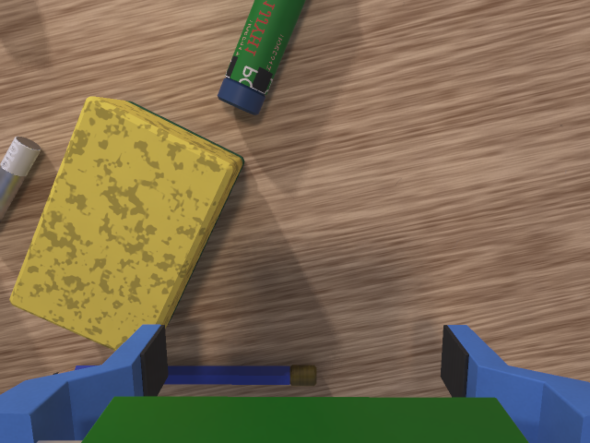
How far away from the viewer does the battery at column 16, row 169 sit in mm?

187 mm

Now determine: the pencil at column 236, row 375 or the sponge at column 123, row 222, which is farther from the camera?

The pencil

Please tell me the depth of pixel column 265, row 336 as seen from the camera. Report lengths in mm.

213 mm

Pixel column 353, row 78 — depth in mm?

188 mm

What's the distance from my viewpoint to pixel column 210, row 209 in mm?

162 mm

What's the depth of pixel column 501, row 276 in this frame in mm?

206 mm

